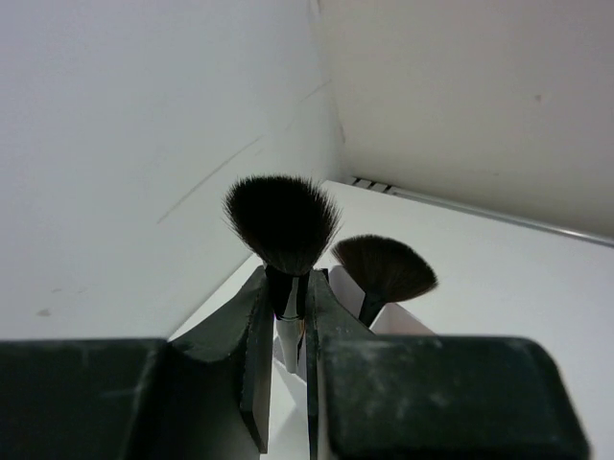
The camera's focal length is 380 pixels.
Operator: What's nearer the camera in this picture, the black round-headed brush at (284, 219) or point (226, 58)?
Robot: black round-headed brush at (284, 219)
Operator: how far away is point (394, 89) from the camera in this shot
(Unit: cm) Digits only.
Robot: 52.9
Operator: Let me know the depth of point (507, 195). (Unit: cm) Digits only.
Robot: 53.8
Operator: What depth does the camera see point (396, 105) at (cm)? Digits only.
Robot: 54.5
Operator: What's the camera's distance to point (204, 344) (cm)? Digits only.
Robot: 7.6
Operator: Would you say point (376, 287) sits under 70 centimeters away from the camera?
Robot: Yes.
